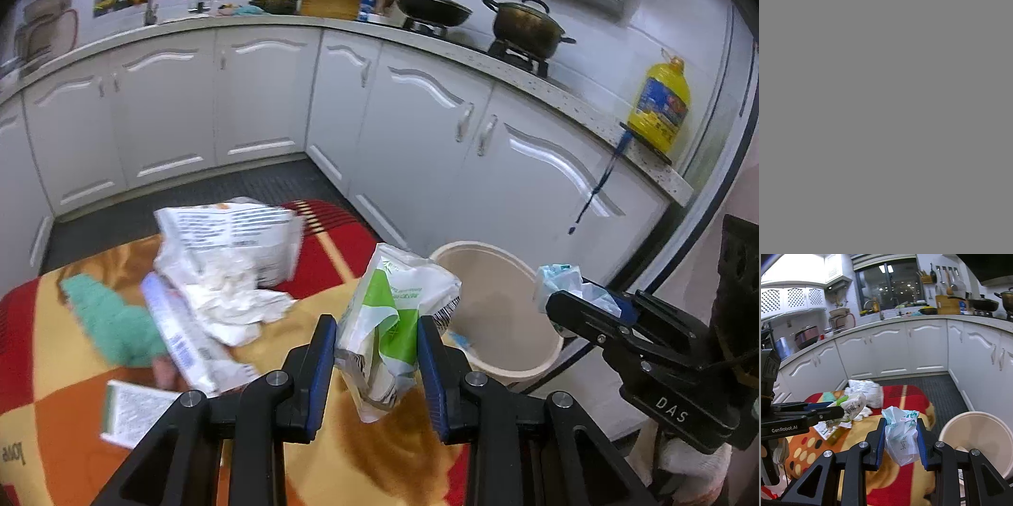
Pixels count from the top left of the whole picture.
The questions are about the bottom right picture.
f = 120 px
Is the dark floor located at (x=936, y=387) nearer to the camera than the wrapper located at (x=853, y=404), or the other way round? Return JSON.

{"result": "wrapper"}

Is the spot at (x=948, y=424) nearer to the camera than the spot at (x=888, y=378), or the other way round? Return JSON.

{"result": "spot at (x=948, y=424)"}

Is the spot at (x=945, y=331) nearer to the camera than the spot at (x=875, y=421), or the other way round? Return JSON.

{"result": "spot at (x=875, y=421)"}

Is the bin located at (x=979, y=426) nearer to the camera than the spot at (x=960, y=339), or the other way round? Return JSON.

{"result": "bin located at (x=979, y=426)"}

Is the spot at (x=897, y=321) nearer to the camera than the spot at (x=877, y=388), or the other way round? Return JSON.

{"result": "spot at (x=877, y=388)"}

what's the real distance the spot at (x=888, y=378) to the bin located at (x=979, y=426)
Use mm. Return JSON.

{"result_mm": 1336}

